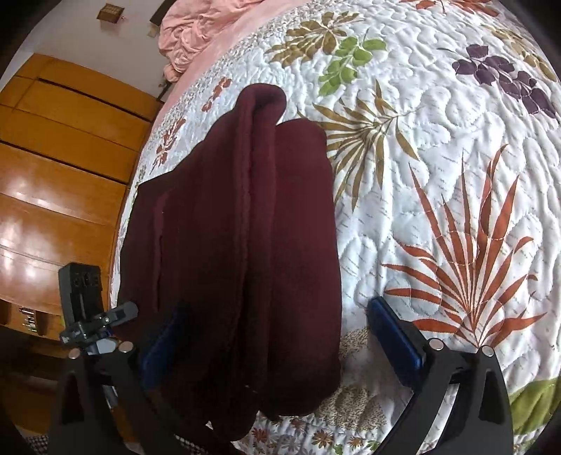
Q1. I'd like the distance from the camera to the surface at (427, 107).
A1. I'd say 9.1 cm.

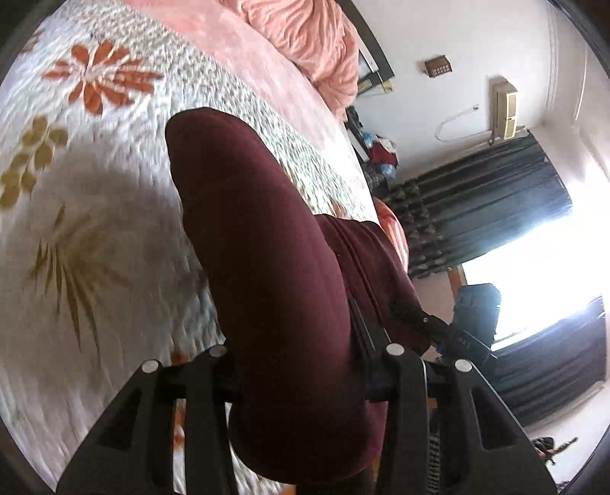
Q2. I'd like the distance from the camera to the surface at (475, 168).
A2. I'd say 240.7 cm.

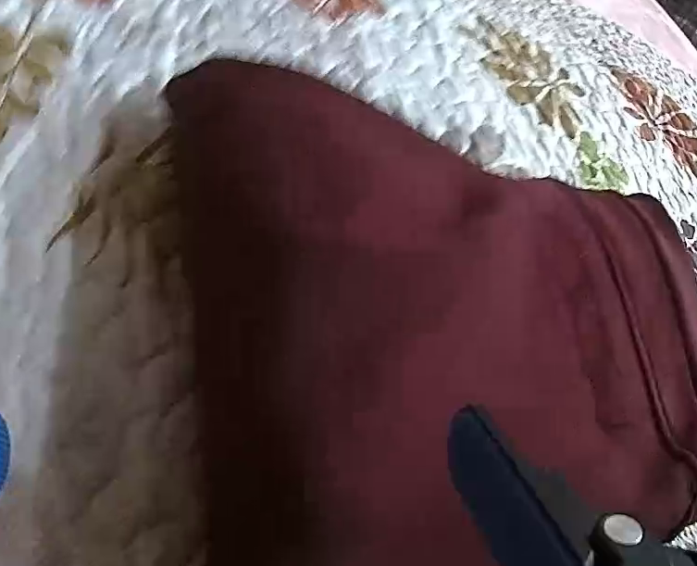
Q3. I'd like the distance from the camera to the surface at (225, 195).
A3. I'd say 22.4 cm.

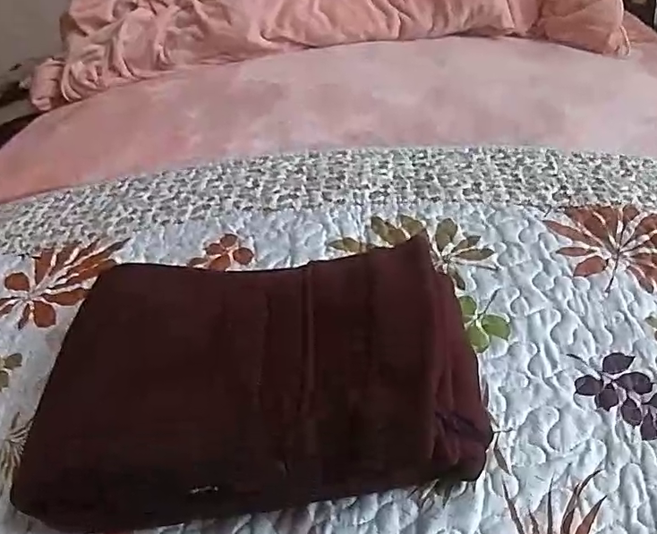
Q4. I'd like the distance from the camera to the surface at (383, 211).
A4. I'd say 57.0 cm.

